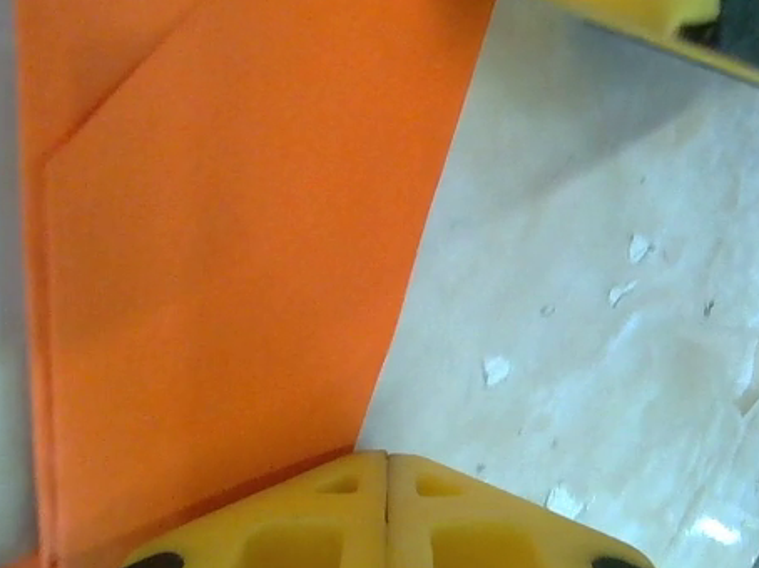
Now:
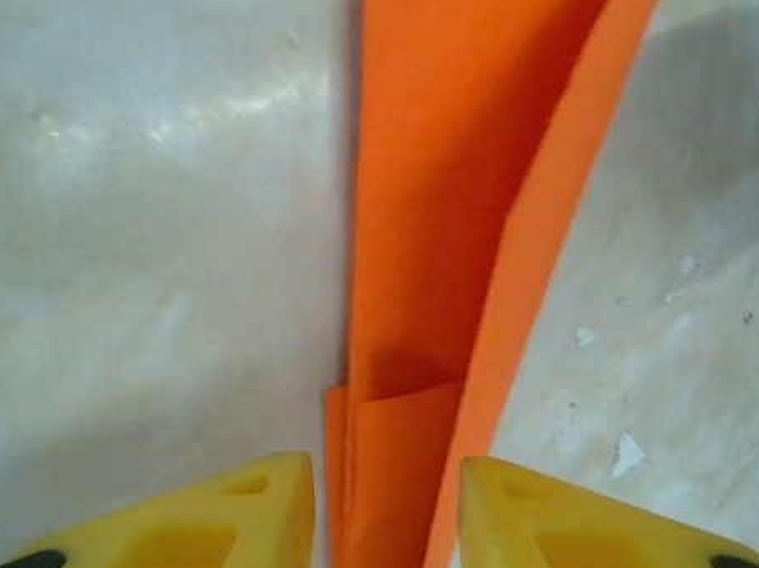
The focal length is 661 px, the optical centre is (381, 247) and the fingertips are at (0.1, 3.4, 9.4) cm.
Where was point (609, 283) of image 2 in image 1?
[529, 288]
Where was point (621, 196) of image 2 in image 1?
[546, 158]
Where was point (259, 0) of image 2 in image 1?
out of view
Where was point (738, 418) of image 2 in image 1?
[694, 433]
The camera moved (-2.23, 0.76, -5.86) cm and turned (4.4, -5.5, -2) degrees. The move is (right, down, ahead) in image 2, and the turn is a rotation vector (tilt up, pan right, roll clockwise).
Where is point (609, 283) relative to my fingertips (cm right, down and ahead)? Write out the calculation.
In image 1: (529, 288)
Lens distortion: small
Corrected for the turn = (529, 288) rotated by (-4.4, 5.5, 2) degrees = (596, 348)
Parallax in y = 348 - 283 = 65 px
Pixels from centre = 348 - 247 = 101 px
Depth = (focal length * move down - pixels from centre * move ahead) / parallax = (661 * 0.76 - 101 * (-5.86)) / 65 = (502.36 - (-591.86)) / 65 = 1094.22 / 65 = 16.8 cm
Right of the camera = (x - centre x) * depth / focal length = (609 - 381) * 16.8 / 661 = 5.8 cm
Down from the camera = (y - centre y) * depth / focal length = (283 - 247) * 16.8 / 661 = 0.9 cm
Offset = (right, down, depth) - fingertips = (5.8, 0.9, 16.8) - (0.1, 3.4, 9.4) = (5.7, -2.5, 7.4) cm
Between the fingers? no
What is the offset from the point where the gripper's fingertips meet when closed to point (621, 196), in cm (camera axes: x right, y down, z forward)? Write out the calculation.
In image 1: (546, 158)
Lens distortion: small
Corrected for the turn = (546, 158) rotated by (-4.4, 5.5, 2) degrees = (616, 214)
Parallax in y = 214 - 196 = 18 px
Pixels from centre = 214 - 247 = -33 px
Depth = (focal length * move down - pixels from centre * move ahead) / parallax = (661 * 0.76 - (-33) * (-5.86)) / 18 = (502.36 - 193.38) / 18 = 308.98 / 18 = 17.2 cm
Right of the camera = (x - centre x) * depth / focal length = (621 - 381) * 17.2 / 661 = 6.2 cm
Down from the camera = (y - centre y) * depth / focal length = (196 - 247) * 17.2 / 661 = -1.3 cm
Offset = (right, down, depth) - fingertips = (6.2, -1.3, 17.2) - (0.1, 3.4, 9.4) = (6.1, -4.7, 7.8) cm
Between the fingers? no
